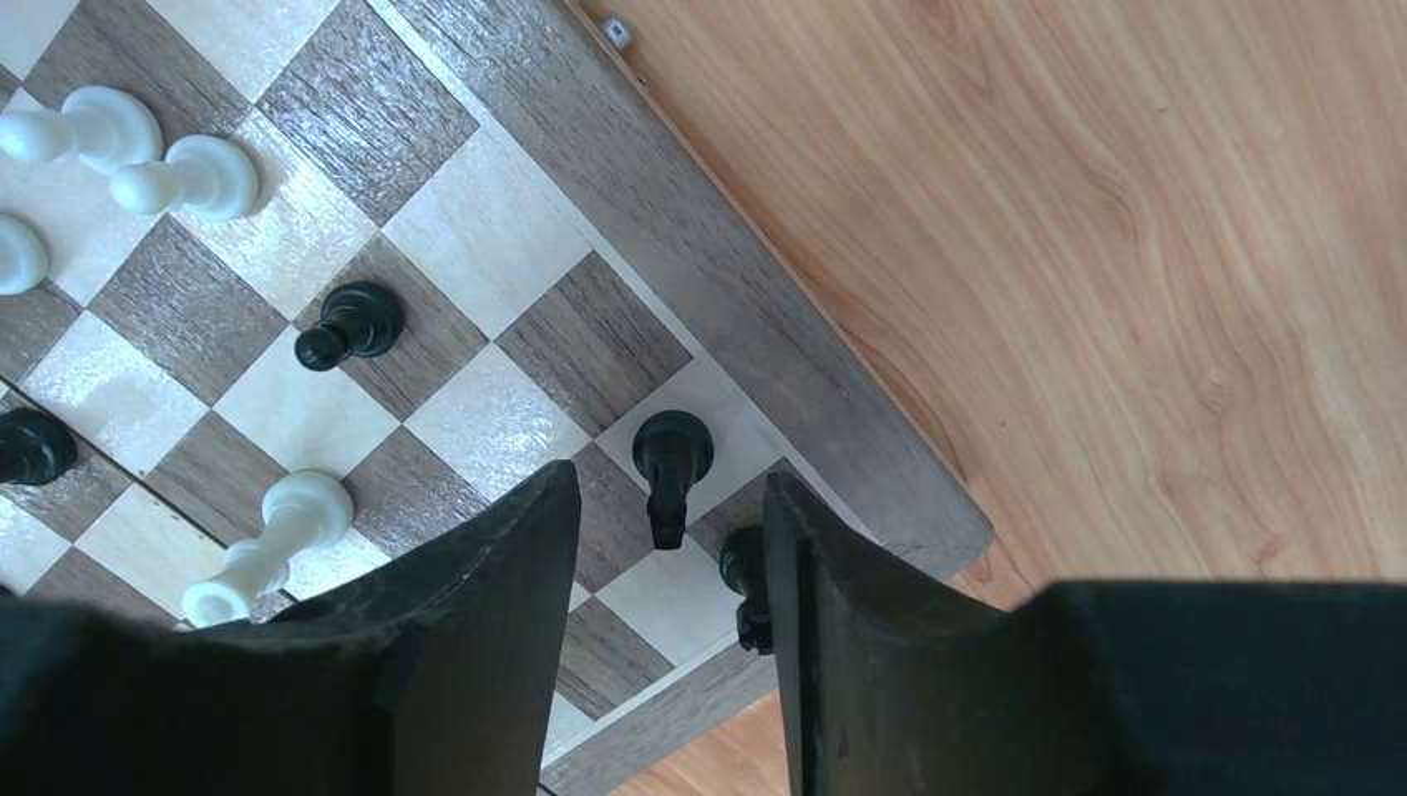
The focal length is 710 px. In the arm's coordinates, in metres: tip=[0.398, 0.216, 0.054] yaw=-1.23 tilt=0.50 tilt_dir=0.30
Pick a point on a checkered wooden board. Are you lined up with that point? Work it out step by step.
Checkered wooden board: at (545, 355)
Going straight down, the gripper lands at: (668, 479)
Gap right in the picture ~ -0.025 m
Gap up in the picture ~ 0.024 m
Picture right, in the arm's axes = (cos(yaw), sin(yaw)) = (cos(-1.23), sin(-1.23)) = (0.334, -0.942)
Picture up, in the arm's axes = (-sin(yaw), cos(yaw)) = (0.942, 0.334)
Move = gap right * picture right + gap up * picture up = -0.025 * (0.334, -0.942) + 0.024 * (0.942, 0.334) = (0.014, 0.032) m
Goal = tip + move = (0.398, 0.216) + (0.014, 0.032) = (0.412, 0.248) m
Distance to move = sqrt(0.014**2 + 0.032**2) = 0.035 m
Lined up (within 0.02 m)? 0.035 >= 0.02, so no
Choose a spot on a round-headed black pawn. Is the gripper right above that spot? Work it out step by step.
Round-headed black pawn: at (37, 440)
Going straight down, the gripper lands at: (668, 479)
Gap right in the picture ~ -0.137 m
Gap up in the picture ~ 0.007 m
Picture right, in the arm's axes = (cos(yaw), sin(yaw)) = (cos(-1.23), sin(-1.23)) = (0.334, -0.942)
Picture up, in the arm's axes = (-sin(yaw), cos(yaw)) = (0.942, 0.334)
Move = gap right * picture right + gap up * picture up = -0.137 * (0.334, -0.942) + 0.007 * (0.942, 0.334) = (-0.039, 0.131) m
Goal = tip + move = (0.398, 0.216) + (-0.039, 0.131) = (0.359, 0.347) m
Distance to move = sqrt((-0.039)**2 + 0.131**2) = 0.137 m
Lined up (within 0.02 m)? 0.137 >= 0.02, so no
